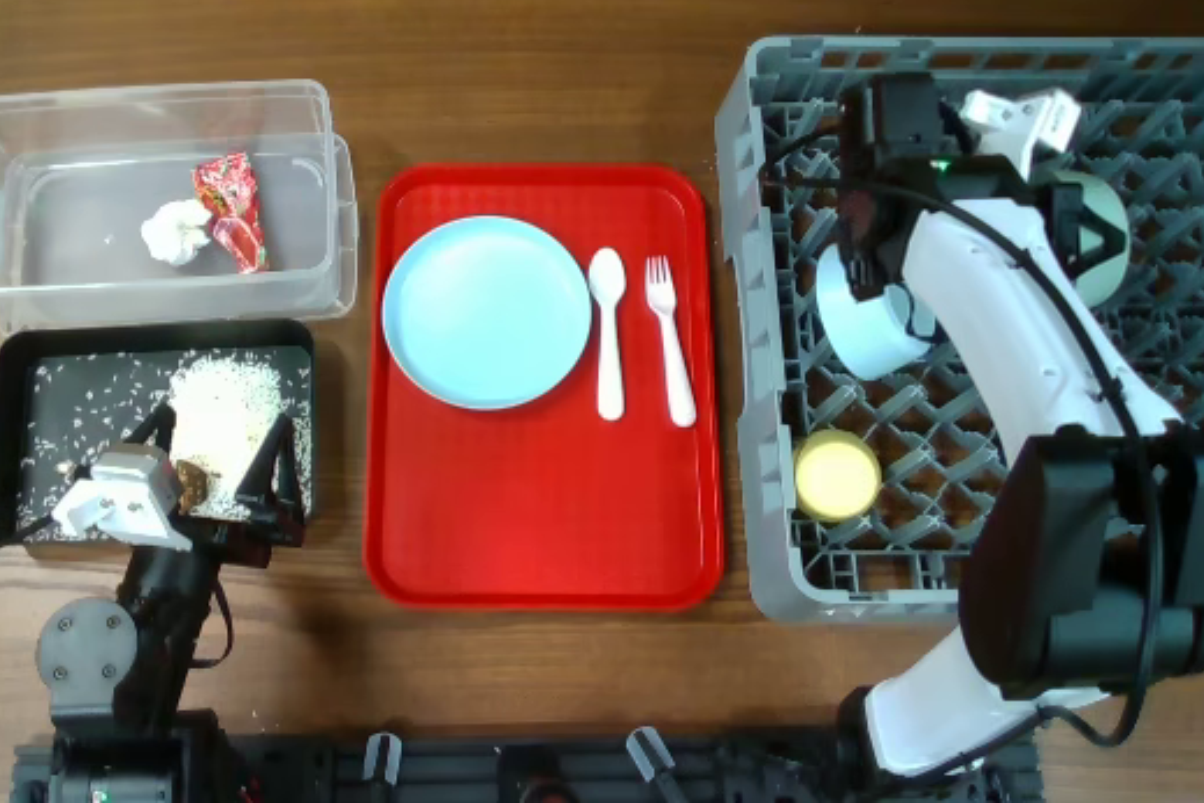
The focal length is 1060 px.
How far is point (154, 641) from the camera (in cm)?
61.3
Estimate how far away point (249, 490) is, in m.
0.677
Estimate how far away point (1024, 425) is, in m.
0.490
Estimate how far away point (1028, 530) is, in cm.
45.2
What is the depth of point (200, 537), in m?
0.670
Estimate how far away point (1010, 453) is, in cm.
50.5
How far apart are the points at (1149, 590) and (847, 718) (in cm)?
29.2
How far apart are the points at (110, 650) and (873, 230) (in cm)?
49.9
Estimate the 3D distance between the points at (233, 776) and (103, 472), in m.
0.227
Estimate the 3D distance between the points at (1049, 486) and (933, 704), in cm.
21.3
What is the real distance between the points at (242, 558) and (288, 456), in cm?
7.5
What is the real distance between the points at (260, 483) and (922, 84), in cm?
49.2
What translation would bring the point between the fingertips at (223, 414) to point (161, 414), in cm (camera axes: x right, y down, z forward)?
-4.7, 0.0, 0.9
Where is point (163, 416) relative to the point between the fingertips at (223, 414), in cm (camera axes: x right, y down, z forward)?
-4.6, 0.2, 1.2
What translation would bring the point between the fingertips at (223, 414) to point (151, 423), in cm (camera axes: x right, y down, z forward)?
-5.0, 0.6, -0.1
